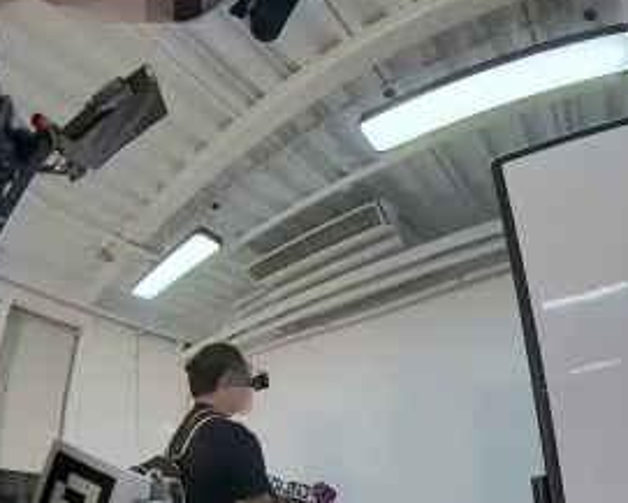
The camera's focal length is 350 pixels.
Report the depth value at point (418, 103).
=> approx. 4.7ft
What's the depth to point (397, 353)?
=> approx. 8.7ft
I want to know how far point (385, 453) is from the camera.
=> approx. 7.7ft
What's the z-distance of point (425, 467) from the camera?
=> approx. 6.8ft
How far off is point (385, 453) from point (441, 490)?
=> approx. 1.7ft
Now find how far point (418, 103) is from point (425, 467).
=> approx. 7.3ft
